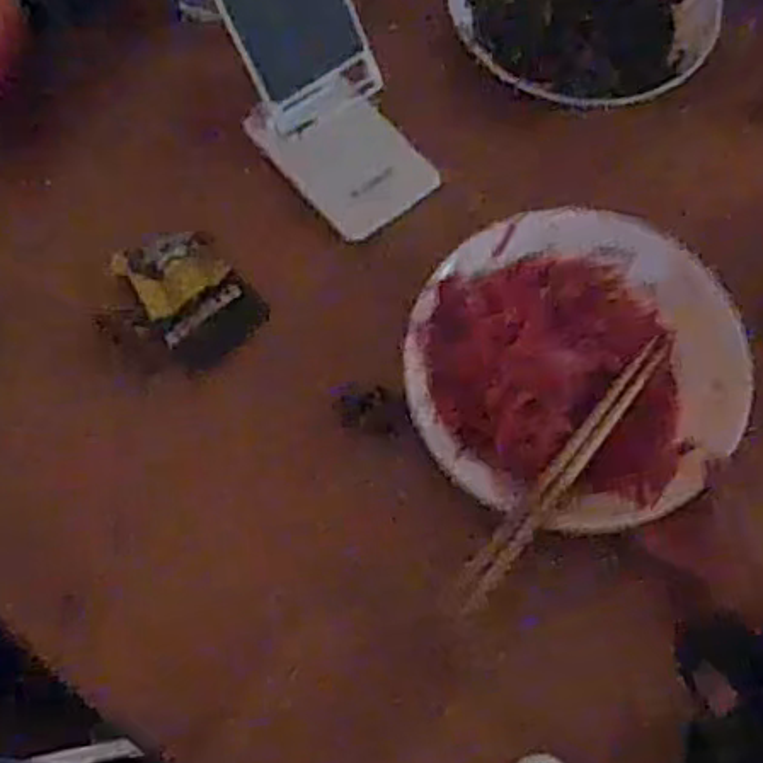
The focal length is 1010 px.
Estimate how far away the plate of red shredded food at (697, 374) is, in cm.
61.4
